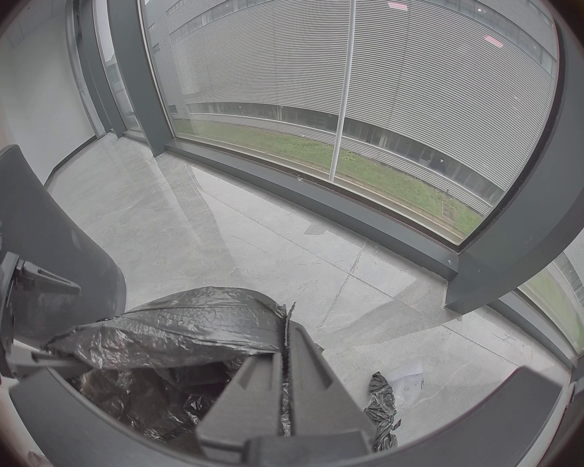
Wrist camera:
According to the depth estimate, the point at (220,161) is 61.6 centimetres from the camera.
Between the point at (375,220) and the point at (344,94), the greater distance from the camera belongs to the point at (375,220).
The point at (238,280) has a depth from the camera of 37.3 centimetres.
